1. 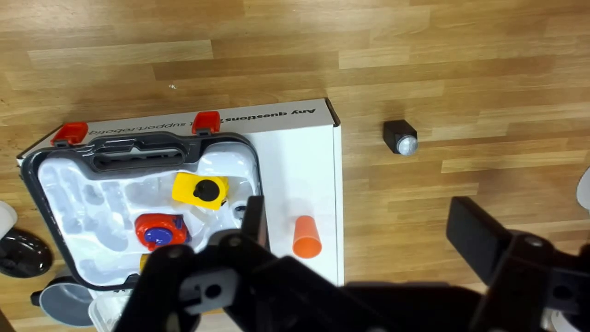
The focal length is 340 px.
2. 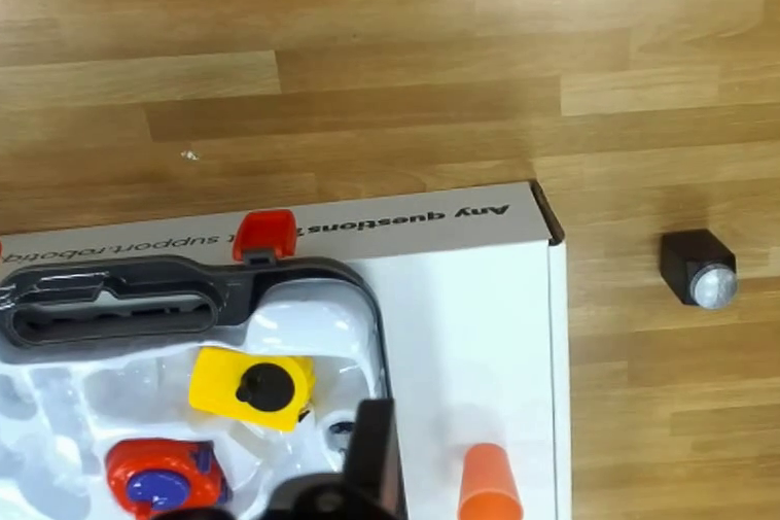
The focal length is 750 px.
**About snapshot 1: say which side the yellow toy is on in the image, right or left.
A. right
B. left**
B

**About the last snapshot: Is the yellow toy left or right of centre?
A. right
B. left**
B

